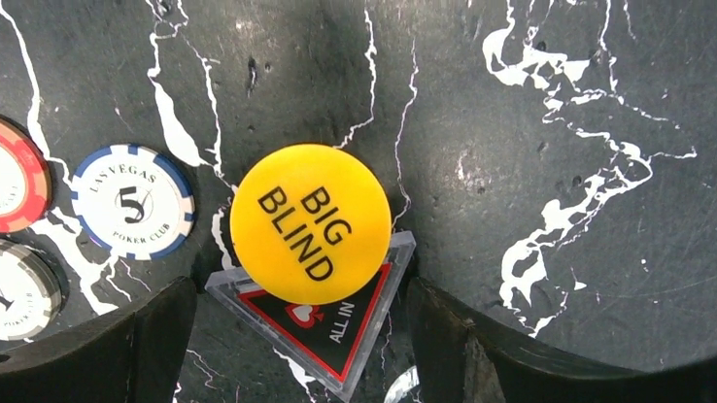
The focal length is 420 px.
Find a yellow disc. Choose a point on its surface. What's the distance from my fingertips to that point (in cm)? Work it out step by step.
Where the fingertips would meet: at (298, 287), depth ≈ 14.9 cm
Yellow disc: at (309, 209), depth ≈ 12.6 cm
Ahead = object depth - fingertip depth = 12.6 - 14.9 = -2.3 cm
Right of the fingertips ≈ 0.5 cm
Down from the fingertips ≈ -2.6 cm
Straight-line distance = √(ahead² + right² + down²) = √((-2.3)² + 0.5² + (-2.6)²) = 3.5 cm
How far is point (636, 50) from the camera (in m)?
0.118
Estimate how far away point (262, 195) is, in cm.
12.5
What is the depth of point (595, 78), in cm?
12.1
